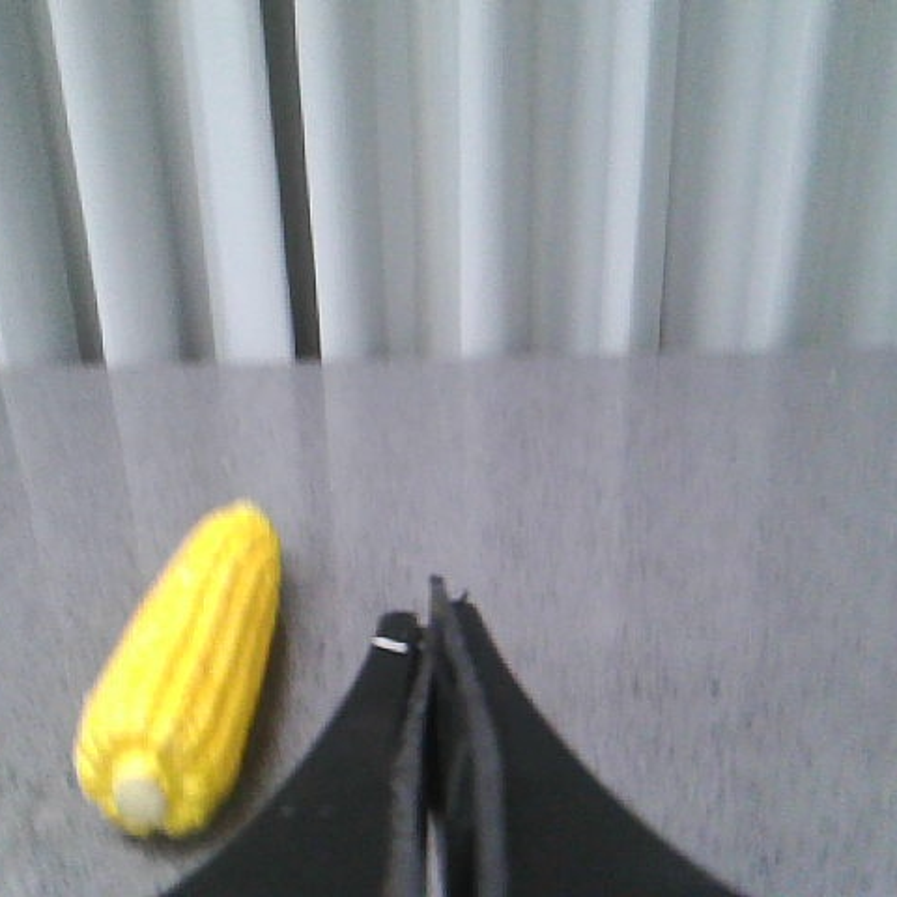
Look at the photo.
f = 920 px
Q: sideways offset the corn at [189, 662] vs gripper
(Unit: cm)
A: With respect to the gripper tips, the lateral displacement of the corn at [189, 662] is 7.6 cm left.
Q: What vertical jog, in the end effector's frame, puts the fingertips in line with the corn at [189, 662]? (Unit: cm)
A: For the arm to point straight at the corn at [189, 662], its up/down shift in gripper coordinates is 10.2 cm down.
